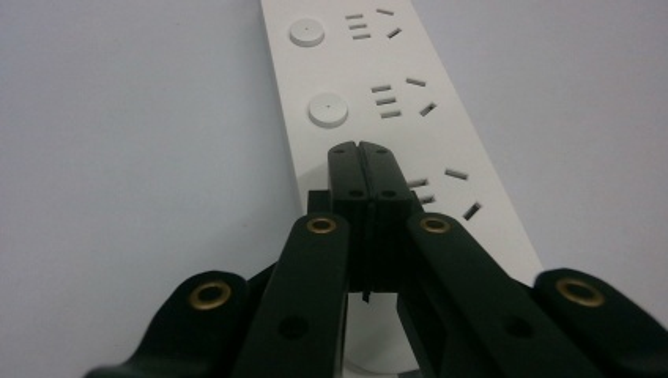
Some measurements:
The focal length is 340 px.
<question>How far are the round button at column 328, row 109 and the power strip at column 394, row 111 from each other, in centimeters?</question>
<answer>2.5 centimetres</answer>
<question>Report the depth value at the power strip at column 394, row 111. (in centimeters)</question>
<answer>13.0 centimetres</answer>
<question>From the camera's point of view, which is nearer: the point at column 227, row 363 or the point at column 449, row 62?</question>
<answer>the point at column 227, row 363</answer>
